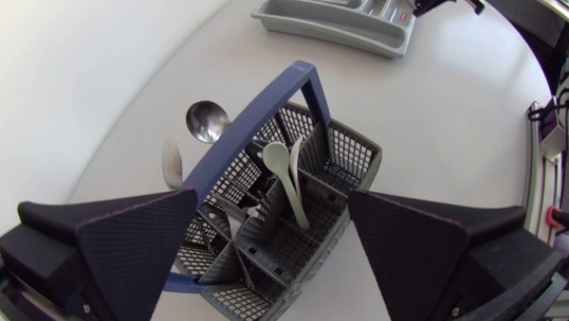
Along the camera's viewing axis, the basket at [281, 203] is 269 millimeters out.
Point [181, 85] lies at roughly 517 millimeters from the camera.
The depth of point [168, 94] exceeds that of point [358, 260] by 223 millimeters.
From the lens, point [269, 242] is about 298 millimeters away.
